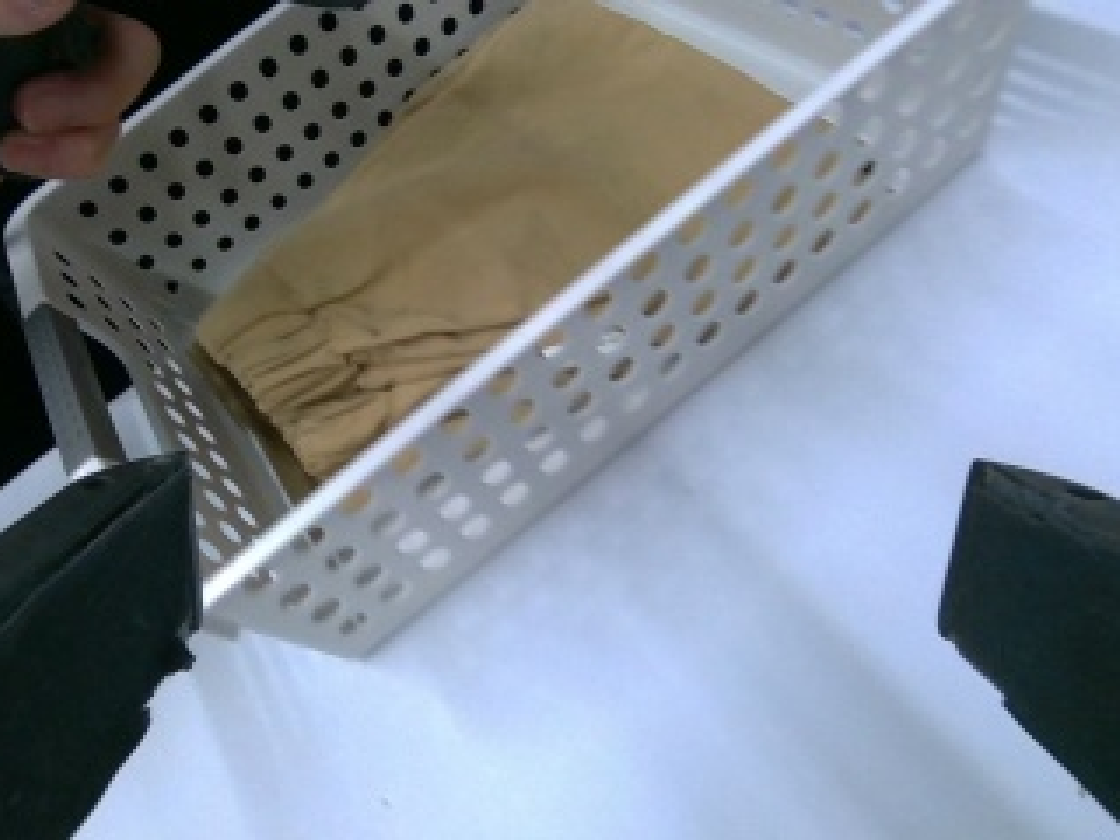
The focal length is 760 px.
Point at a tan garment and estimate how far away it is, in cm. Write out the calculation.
Pixel: (547, 145)
Opposite edges: (245, 387), (673, 42)
Span in pixels = √((673 - 245)² + (387 - 42)²) = 550 px
Actual span ≈ 20.9 cm
Distance = focal length · actual span / span in pixels = 760 · 20.9 / 550 = 28.9 cm
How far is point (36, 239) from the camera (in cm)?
27.8
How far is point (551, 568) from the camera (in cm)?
23.3
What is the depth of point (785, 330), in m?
0.24
